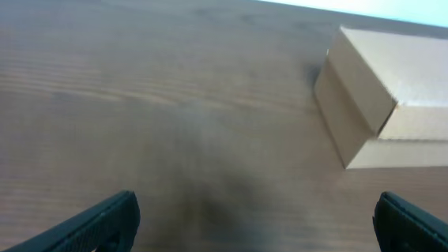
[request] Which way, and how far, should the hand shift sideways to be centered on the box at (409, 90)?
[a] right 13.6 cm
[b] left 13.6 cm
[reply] a
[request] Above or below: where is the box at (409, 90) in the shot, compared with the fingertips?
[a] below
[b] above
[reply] b
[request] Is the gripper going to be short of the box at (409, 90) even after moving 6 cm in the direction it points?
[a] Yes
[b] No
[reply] a
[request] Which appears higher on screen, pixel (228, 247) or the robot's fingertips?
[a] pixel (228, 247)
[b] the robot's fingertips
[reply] b
